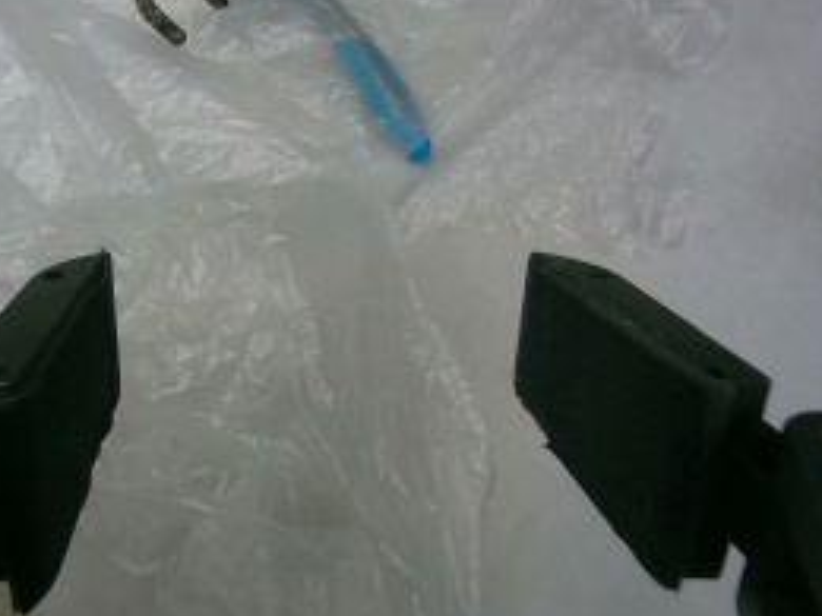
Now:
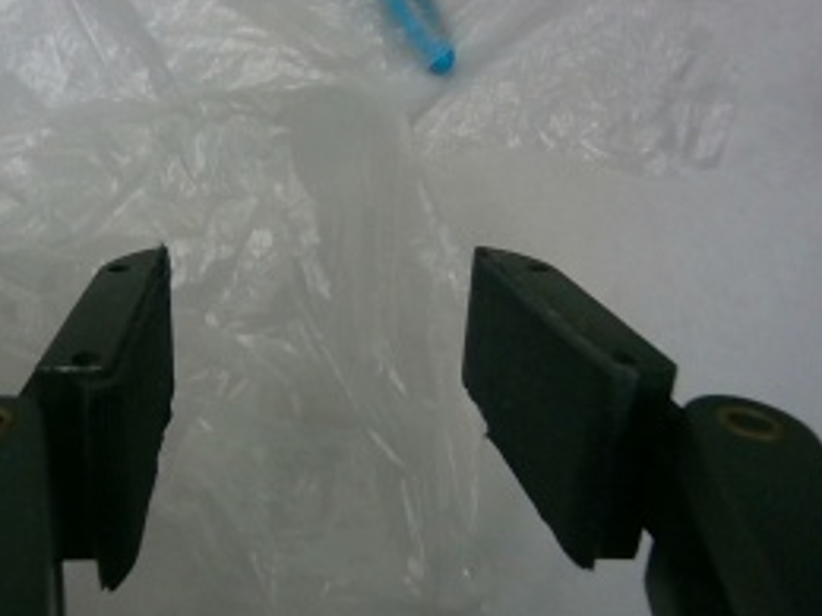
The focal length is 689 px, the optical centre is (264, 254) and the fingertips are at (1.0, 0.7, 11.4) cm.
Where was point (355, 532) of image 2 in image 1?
out of view
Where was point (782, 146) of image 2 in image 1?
[739, 227]
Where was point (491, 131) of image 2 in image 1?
[469, 216]
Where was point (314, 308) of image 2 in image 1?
[319, 416]
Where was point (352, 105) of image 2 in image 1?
[338, 194]
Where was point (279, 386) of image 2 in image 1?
[282, 486]
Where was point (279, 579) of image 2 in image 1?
out of view
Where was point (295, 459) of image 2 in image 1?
[302, 560]
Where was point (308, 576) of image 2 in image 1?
out of view
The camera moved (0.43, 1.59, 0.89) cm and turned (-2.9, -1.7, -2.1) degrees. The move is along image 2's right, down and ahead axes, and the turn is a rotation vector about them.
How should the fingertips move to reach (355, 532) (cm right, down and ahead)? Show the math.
In image 1: out of view, so can't triangulate
Depth by eye ≈ 15.1 cm
Right of the camera = (x - centre x) × depth / focal length = (355 - 264) × 15.1 / 689 = 2.0 cm
Down from the camera = (y - centre y) × depth / focal length = (532 - 254) × 15.1 / 689 = 6.1 cm
From the fingertips = (right, down, depth) - fingertips = (2.0, 6.1, 15.1) - (1.0, 0.7, 11.4) = (1.0, 5.4, 3.7) cm
Would closing now pinch that exact spot? no
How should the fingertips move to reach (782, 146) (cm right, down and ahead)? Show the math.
In image 1: (739, 227)
Lens distortion: small
With the camera's turn undone = (739, 227) rotated by (2.9, 1.7, 2.1) degrees = (772, 209)
Disparity in y = 209 - 146 = 63 px
Pixels from centre = 209 - 254 = -45 px
Depth = (focal length × move down - pixels from centre × move ahead) / disparity = (689 × 1.59 - (-45) × 0.89) / 63 = (1095.51 - (-40.05)) / 63 = 1135.56 / 63 = 18.0 cm
Right of the camera ≈ 13.7 cm
Down from the camera ≈ -2.9 cm
From the fingertips = (right, down, depth) - fingertips = (13.7, -2.9, 18.0) - (1.0, 0.7, 11.4) = (12.7, -3.6, 6.6) cm
Would closing now pinch that exact spot? no
